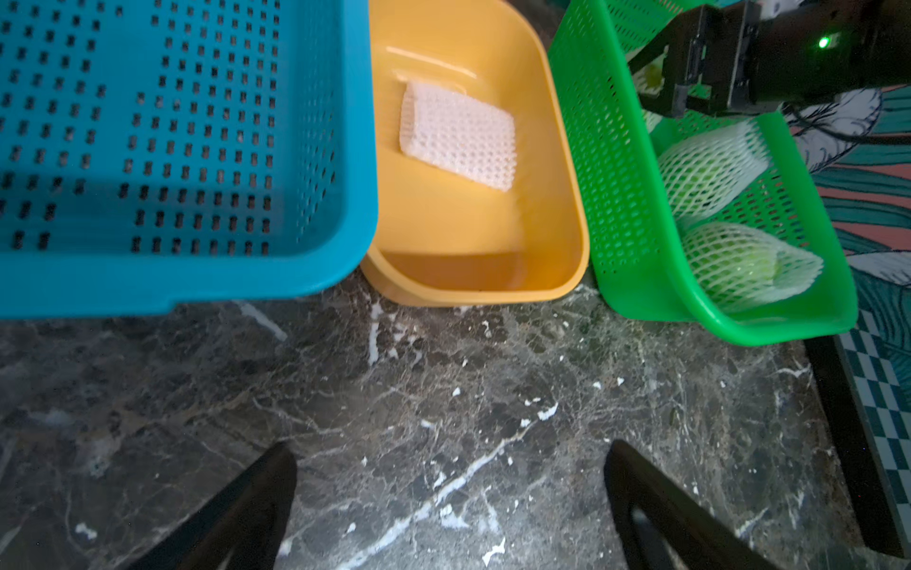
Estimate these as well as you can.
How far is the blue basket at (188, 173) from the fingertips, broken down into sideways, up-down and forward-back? That's 162 millimeters to the left, 52 millimeters up and 143 millimeters forward.
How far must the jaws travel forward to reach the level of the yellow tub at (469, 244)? Approximately 182 millimeters.
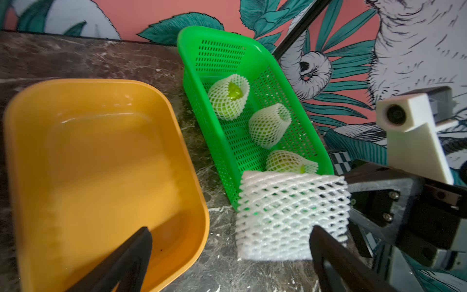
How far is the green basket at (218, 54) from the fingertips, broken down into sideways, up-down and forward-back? That's 25 millimeters to the left, 86 millimeters up and 358 millimeters forward.
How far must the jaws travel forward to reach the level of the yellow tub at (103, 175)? Approximately 120 millimeters.
